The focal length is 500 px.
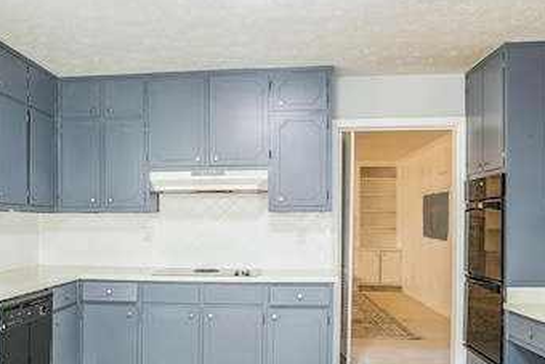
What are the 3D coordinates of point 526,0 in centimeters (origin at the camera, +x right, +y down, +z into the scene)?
(131, -94, 287)

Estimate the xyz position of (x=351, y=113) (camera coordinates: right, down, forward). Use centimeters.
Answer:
(61, -54, 415)

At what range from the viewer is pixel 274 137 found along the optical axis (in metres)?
3.84

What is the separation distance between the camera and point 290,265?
4.07 m

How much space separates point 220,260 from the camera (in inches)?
161

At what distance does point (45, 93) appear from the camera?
12.4ft

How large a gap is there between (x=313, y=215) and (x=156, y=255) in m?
1.36

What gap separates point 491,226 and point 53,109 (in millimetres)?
3406

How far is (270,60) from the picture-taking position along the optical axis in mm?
3697

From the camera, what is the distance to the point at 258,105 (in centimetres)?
386

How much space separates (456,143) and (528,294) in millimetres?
1310

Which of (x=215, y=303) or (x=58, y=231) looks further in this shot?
(x=58, y=231)

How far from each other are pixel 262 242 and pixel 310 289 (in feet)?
2.40

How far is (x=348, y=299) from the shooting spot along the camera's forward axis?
4.11 m

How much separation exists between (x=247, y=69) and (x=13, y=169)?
1861 millimetres

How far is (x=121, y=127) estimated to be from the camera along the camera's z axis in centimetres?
391

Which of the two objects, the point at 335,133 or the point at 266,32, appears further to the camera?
the point at 335,133

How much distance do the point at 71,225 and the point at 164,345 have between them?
1462 millimetres

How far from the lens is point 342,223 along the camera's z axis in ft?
13.7

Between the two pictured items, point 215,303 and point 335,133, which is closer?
point 215,303

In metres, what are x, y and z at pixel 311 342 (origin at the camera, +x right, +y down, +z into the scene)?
(0.27, 1.14, 3.48)
